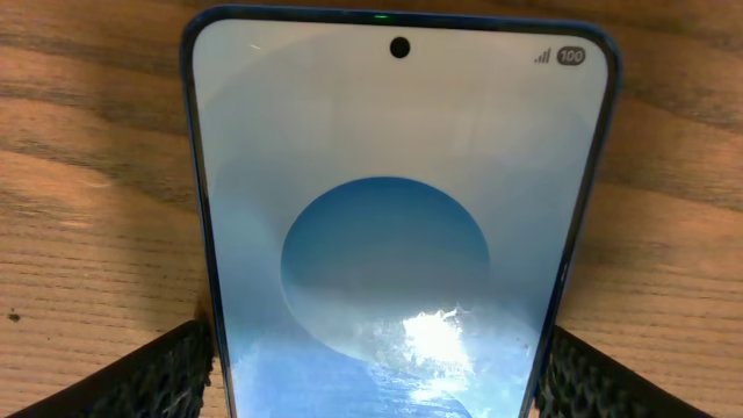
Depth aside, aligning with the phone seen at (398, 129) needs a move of 0 in right and 2 in up.
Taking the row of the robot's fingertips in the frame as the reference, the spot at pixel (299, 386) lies below it.
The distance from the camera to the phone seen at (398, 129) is 3 in.
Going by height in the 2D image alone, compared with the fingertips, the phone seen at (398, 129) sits higher.
